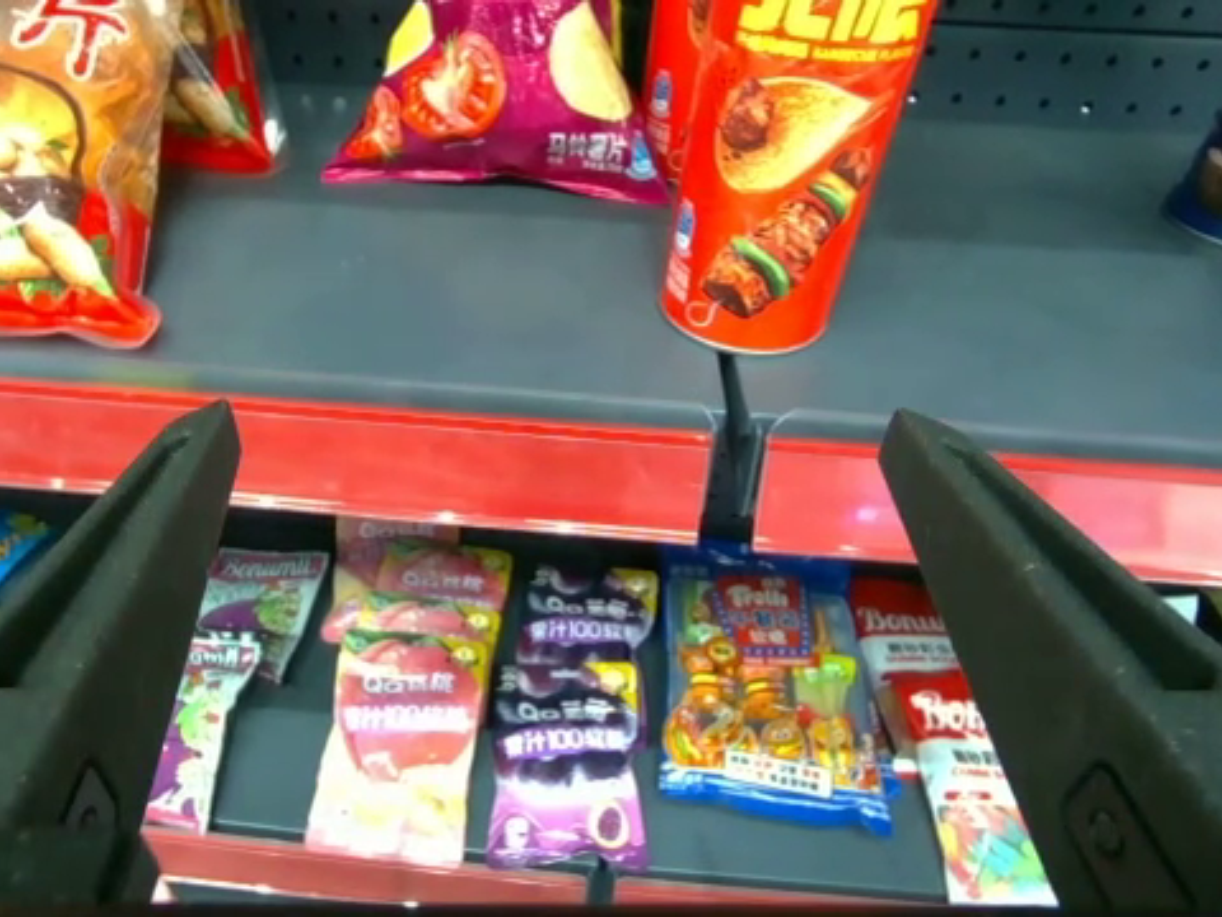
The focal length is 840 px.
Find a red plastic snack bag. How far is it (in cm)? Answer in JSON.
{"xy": [500, 103], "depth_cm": 38.0}
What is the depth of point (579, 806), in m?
0.596
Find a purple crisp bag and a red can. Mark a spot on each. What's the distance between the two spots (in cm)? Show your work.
Purple crisp bag: pixel (568, 709), depth ≈ 65.1 cm
Red can: pixel (805, 72), depth ≈ 25.3 cm
Offset in the image plane ≈ 30.7 cm
Depth offset = 65.1 − 25.3 = 39.8 cm
Straight-line distance = √(offset in the image plane² + depth offset²) = √(30.7² + 39.8²) = 50.3 cm
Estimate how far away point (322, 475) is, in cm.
30.1
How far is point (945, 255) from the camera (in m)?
0.378
